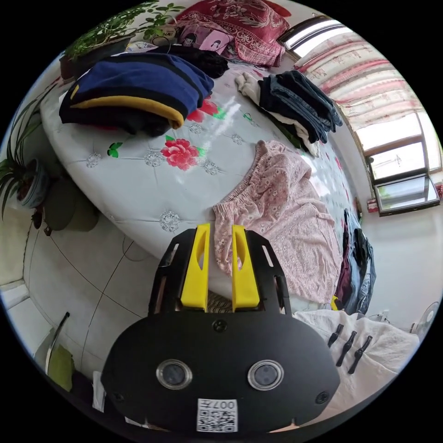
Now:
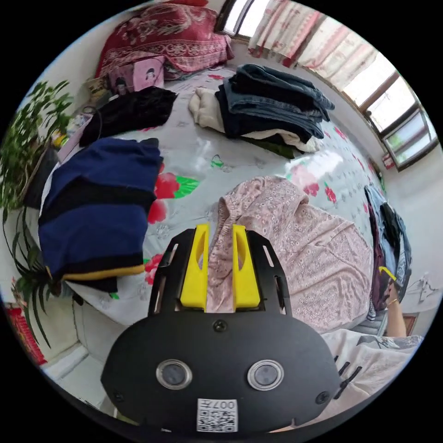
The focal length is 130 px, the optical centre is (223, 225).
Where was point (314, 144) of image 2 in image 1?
[316, 150]
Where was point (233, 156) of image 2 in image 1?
[259, 120]
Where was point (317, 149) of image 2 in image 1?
[317, 156]
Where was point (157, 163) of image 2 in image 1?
[209, 91]
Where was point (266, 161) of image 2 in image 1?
[281, 138]
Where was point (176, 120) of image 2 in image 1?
[224, 81]
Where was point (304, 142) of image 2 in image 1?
[311, 142]
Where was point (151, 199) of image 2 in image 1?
[200, 102]
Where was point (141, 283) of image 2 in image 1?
[154, 152]
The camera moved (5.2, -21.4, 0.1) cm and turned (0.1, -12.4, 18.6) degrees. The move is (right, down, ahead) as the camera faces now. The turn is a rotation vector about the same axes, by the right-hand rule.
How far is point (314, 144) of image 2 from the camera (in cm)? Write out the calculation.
In image 1: (316, 150)
Lens distortion: too large to triangulate
Depth ~ 44.9 cm
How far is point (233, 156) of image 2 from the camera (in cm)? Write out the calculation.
In image 1: (259, 120)
Lens distortion: too large to triangulate
Depth ~ 35.4 cm
